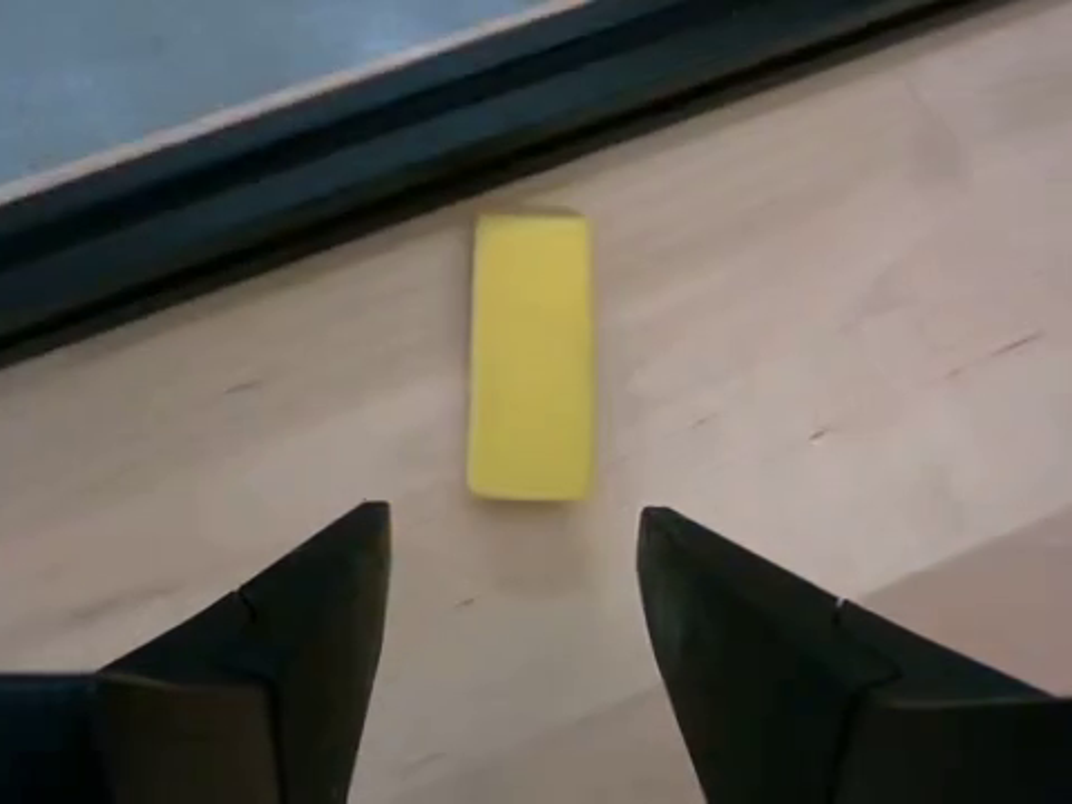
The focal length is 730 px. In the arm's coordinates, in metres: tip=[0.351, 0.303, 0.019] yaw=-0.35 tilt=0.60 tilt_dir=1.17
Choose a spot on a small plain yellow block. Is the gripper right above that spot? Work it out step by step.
Small plain yellow block: pixel (530, 353)
Spot straight below the gripper: (496, 545)
Gap right in the picture: about 0.007 m
Gap up in the picture: about 0.033 m
Picture right, in the arm's axes = (cos(yaw), sin(yaw)) = (cos(-0.35), sin(-0.35)) = (0.939, -0.343)
Picture up, in the arm's axes = (-sin(yaw), cos(yaw)) = (0.343, 0.939)
Move = gap right * picture right + gap up * picture up = 0.007 * (0.939, -0.343) + 0.033 * (0.343, 0.939) = (0.018, 0.029) m
New position = tip + move = (0.351, 0.303) + (0.018, 0.029) = (0.369, 0.332) m
Length of the move = sqrt(0.018^2 + 0.029^2) = 0.034 m
Lined up (within 0.02 m)? 0.034 >= 0.02, so no
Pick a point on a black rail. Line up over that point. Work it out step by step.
Black rail: pixel (170, 213)
Spot straight below the gripper: (496, 545)
Gap right in the picture: about -0.058 m
Gap up in the picture: about 0.057 m
Picture right, in the arm's axes = (cos(yaw), sin(yaw)) = (cos(-0.35), sin(-0.35)) = (0.939, -0.343)
Picture up, in the arm's axes = (-sin(yaw), cos(yaw)) = (0.343, 0.939)
Move = gap right * picture right + gap up * picture up = -0.058 * (0.939, -0.343) + 0.057 * (0.343, 0.939) = (-0.035, 0.073) m
New position = tip + move = (0.351, 0.303) + (-0.035, 0.073) = (0.316, 0.376) m
Length of the move = sqrt((-0.035)^2 + 0.073^2) = 0.081 m
Lined up before the move (within 0.02 m)? 0.081 >= 0.02, so no
